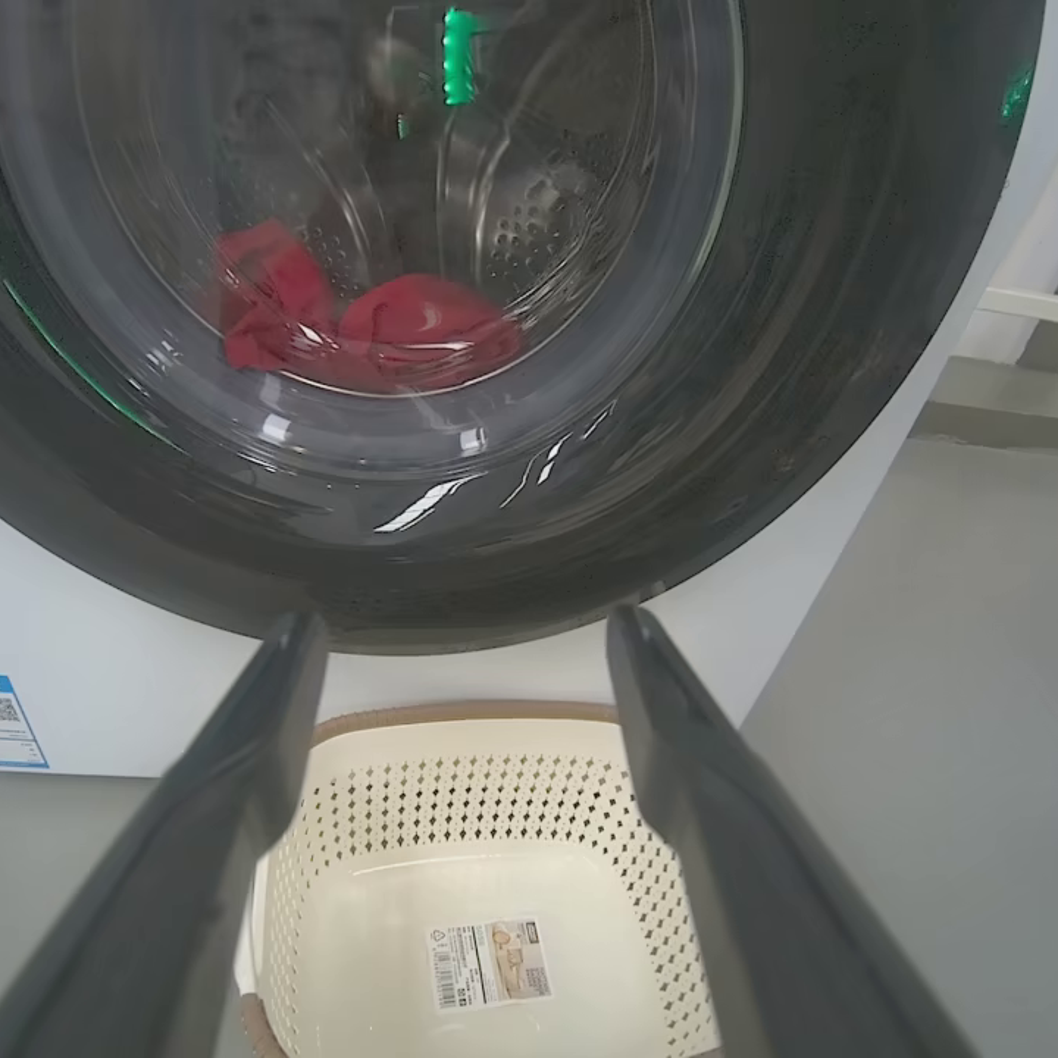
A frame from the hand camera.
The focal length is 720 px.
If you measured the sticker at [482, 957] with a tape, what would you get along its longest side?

Roughly 7.8 cm at its longest.

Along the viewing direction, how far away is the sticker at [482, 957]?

I'd say 48.7 cm.

